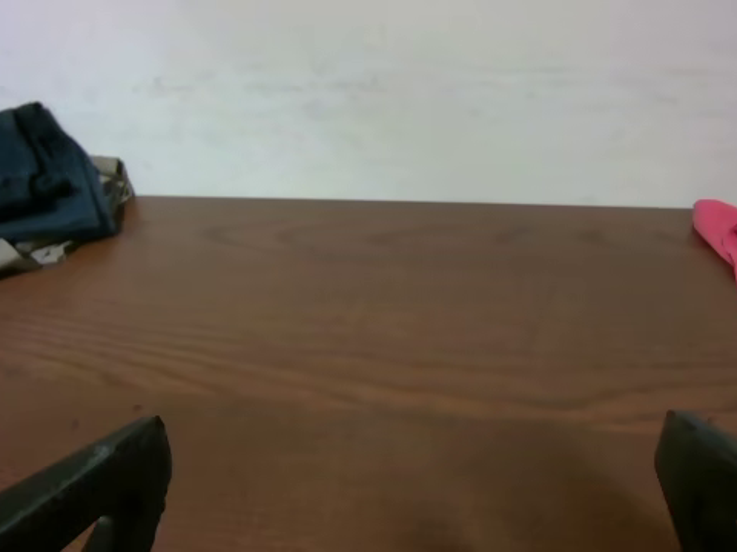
How far from the camera would you say the surface at (x=599, y=434) is (centimetres)? Round it. -> About 29 cm.
How far from the camera would you say the surface at (x=6, y=59) is (centimetres)? Round it. -> About 64 cm.
How far from the camera would you say the surface at (x=294, y=275) is (centimetres)? Round it. -> About 48 cm.
How far from the camera would you say the surface at (x=588, y=520) is (centimetres)? Round it. -> About 25 cm.
How far from the camera would you say the surface at (x=298, y=503) is (centimetres)? Round it. -> About 27 cm.
How far from the camera would you say the surface at (x=527, y=505) is (centimetres)? Round it. -> About 26 cm.
Find the real distance, not the image one, between the surface at (x=298, y=503) and the surface at (x=588, y=520). Measure in centimetres. Round it. -> About 15 cm.
